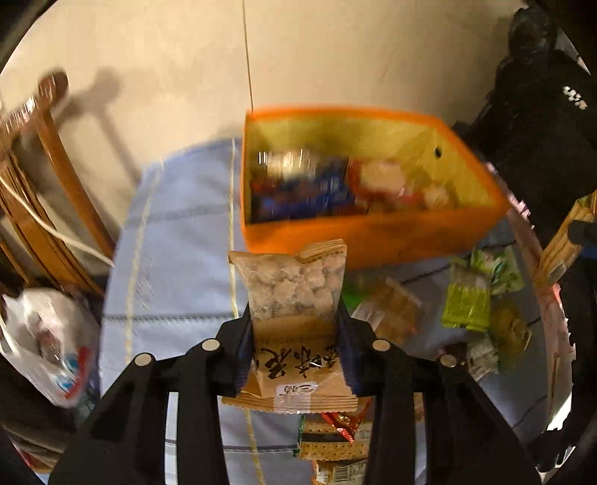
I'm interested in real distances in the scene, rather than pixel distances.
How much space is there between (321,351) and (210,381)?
0.054 meters

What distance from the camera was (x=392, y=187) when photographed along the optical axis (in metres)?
0.332

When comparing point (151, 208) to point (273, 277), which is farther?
point (151, 208)

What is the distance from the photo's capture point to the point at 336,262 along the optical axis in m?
0.100

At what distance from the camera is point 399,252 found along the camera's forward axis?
10.23 inches

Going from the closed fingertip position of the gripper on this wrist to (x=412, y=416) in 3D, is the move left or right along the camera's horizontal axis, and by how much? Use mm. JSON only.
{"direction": "right", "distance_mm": 32}

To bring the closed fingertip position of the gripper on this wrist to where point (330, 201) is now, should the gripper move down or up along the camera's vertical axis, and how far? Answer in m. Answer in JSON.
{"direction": "up", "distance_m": 0.096}

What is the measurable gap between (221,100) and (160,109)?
0.355ft

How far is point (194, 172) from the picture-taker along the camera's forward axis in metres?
0.378

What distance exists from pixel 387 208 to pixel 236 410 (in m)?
0.322

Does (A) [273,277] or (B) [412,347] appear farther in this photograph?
(B) [412,347]

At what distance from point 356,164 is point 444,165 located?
6.50 inches

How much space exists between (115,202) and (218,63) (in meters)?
0.408

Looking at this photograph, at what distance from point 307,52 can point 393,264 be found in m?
0.331

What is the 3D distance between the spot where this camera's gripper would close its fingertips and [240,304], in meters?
0.149

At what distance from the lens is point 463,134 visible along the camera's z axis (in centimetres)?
35.5

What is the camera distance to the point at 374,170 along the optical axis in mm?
351

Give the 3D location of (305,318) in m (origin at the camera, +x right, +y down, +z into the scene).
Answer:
(0.004, 0.032, 0.099)

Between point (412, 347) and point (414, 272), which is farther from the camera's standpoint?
point (414, 272)

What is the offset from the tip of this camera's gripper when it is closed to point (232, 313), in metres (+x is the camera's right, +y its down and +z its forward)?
(-0.074, 0.044, 0.123)

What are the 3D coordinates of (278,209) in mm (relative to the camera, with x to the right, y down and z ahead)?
(-23, -46, 287)

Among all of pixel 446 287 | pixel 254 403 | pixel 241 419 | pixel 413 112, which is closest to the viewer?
pixel 254 403

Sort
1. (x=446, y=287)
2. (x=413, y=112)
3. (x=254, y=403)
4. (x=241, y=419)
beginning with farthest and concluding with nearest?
(x=413, y=112) → (x=446, y=287) → (x=241, y=419) → (x=254, y=403)

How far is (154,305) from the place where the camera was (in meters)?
0.251

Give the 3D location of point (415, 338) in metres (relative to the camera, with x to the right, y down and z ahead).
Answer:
(0.145, 0.111, 0.234)

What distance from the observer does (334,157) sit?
1.175 ft

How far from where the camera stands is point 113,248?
1.115 ft
